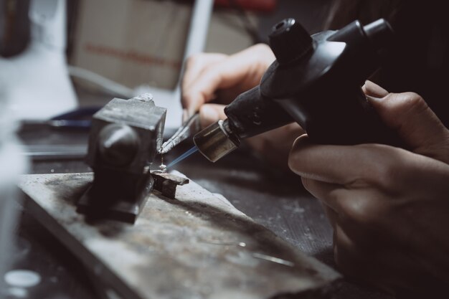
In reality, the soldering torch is 0.084 m wide.
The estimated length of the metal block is 0.078 m.
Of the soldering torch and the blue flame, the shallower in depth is the soldering torch.
